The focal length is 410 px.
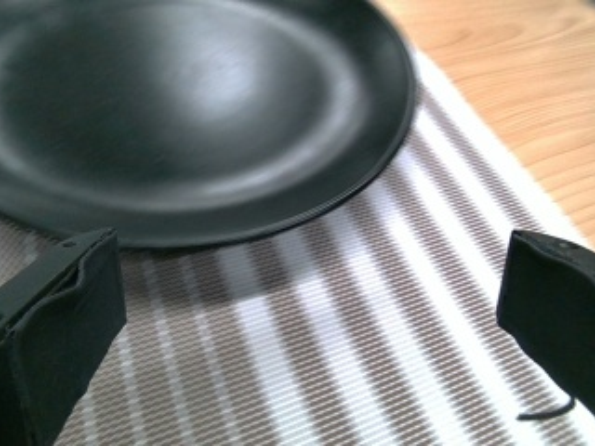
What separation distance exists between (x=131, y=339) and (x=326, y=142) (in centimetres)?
11.0

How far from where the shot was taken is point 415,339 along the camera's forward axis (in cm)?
14.3

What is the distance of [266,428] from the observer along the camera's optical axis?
12.0 cm

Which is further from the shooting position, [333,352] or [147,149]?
[147,149]

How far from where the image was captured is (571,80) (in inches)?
9.78

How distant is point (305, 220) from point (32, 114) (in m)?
0.127

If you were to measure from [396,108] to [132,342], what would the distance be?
0.447ft

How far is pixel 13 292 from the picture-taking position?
2.38 inches

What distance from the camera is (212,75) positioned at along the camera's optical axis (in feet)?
0.656

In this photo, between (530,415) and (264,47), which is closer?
(530,415)

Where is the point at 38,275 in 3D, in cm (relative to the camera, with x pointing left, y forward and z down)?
(4.4, 6.5, 0.9)

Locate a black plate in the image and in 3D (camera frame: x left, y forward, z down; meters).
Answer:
(160, 112), at (0.062, 0.180, -0.050)

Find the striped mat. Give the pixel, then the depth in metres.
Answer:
[328, 354], 0.135 metres

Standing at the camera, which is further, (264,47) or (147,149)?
(264,47)

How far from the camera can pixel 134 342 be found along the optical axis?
127mm

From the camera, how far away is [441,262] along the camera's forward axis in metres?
0.162

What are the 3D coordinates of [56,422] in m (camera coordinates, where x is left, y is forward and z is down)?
(0.038, 0.062, 0.032)

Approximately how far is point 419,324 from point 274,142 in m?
0.095

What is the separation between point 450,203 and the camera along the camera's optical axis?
180 mm
